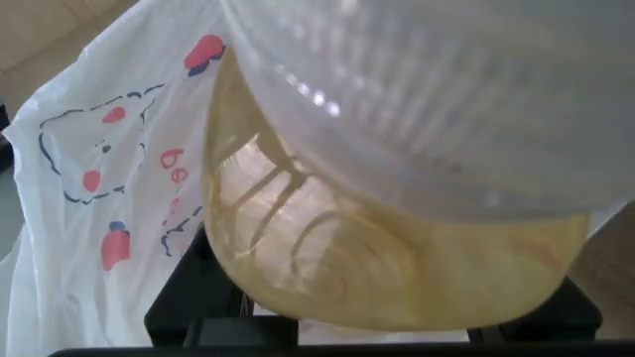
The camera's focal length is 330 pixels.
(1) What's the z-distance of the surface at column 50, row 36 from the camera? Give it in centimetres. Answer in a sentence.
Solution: The depth of the surface at column 50, row 36 is 42.4 cm.
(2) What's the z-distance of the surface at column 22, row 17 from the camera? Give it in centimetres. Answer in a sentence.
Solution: The depth of the surface at column 22, row 17 is 40.1 cm.
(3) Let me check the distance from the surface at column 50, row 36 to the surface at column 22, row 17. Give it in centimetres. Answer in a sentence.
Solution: As the crow flies, the surface at column 50, row 36 to the surface at column 22, row 17 is 3.0 cm.
